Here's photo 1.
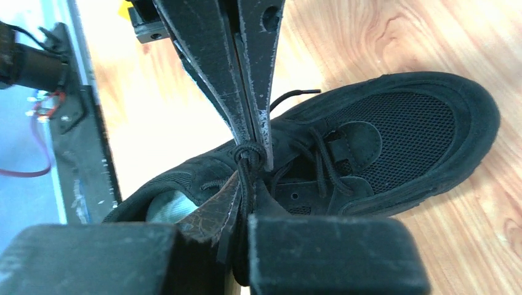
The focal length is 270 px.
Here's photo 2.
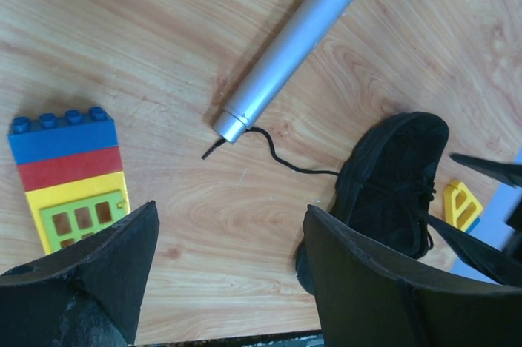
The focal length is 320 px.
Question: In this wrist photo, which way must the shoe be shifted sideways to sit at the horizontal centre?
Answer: left

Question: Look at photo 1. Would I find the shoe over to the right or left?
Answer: right

